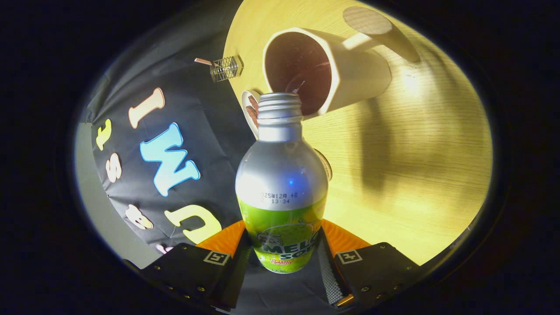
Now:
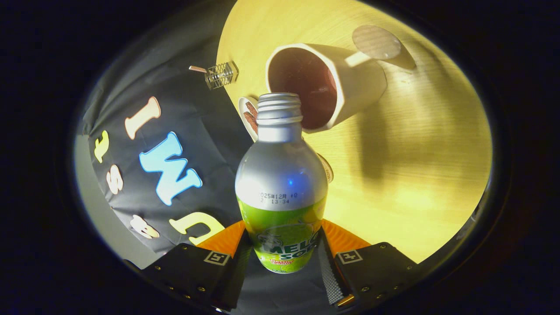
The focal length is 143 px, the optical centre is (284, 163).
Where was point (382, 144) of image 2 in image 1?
[384, 142]
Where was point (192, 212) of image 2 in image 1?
[188, 204]
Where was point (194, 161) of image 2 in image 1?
[194, 153]
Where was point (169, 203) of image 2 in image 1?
[165, 194]
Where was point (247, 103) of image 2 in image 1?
[250, 97]
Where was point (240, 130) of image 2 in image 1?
[242, 124]
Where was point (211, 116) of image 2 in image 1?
[214, 108]
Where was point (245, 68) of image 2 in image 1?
[250, 62]
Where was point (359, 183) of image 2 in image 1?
[359, 184]
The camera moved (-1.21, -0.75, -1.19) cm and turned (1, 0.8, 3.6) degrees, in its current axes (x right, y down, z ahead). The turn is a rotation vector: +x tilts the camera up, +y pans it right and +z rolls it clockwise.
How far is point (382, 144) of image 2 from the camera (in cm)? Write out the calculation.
In image 1: (384, 142)
Lens distortion: too large to triangulate
Depth by eye ≈ 19.1 cm
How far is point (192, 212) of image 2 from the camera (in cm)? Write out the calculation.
In image 1: (188, 204)
Lens distortion: too large to triangulate
Depth by eye ≈ 63.9 cm
